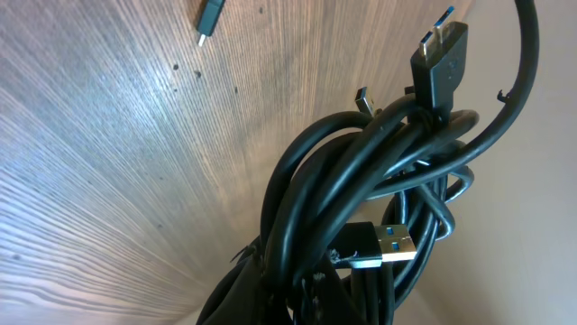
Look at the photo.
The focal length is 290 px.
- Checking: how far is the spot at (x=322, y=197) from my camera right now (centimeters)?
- The depth is 8.4 cm.
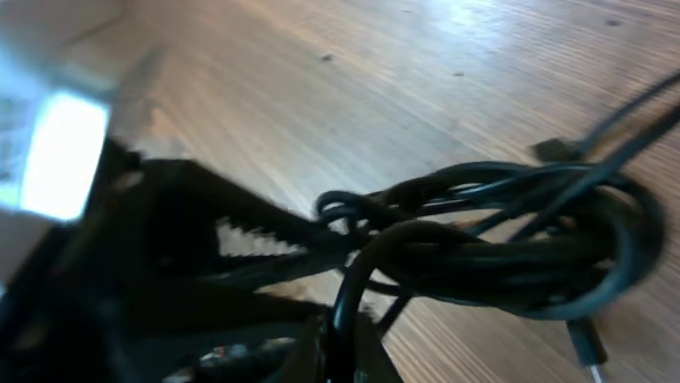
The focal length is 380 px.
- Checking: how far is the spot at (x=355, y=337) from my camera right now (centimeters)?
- The depth is 8.1 cm.
